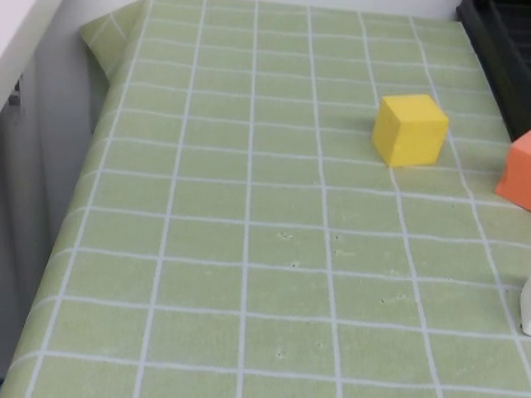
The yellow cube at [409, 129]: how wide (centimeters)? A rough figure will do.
Maybe 5cm.
